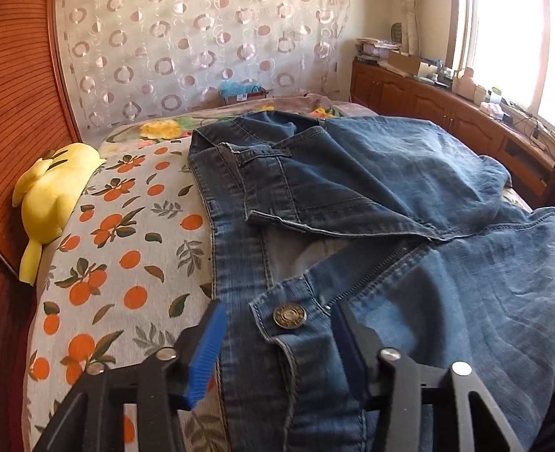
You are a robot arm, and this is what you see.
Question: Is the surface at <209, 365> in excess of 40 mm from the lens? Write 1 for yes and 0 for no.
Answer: 1

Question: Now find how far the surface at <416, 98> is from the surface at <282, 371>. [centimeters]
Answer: 178.2 cm.

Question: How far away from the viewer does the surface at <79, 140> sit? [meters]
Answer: 0.795 m.

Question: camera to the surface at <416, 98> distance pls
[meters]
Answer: 1.331 m.

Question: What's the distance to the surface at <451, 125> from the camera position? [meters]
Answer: 1.154 m.

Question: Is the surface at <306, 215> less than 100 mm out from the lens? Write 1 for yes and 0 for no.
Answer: 0

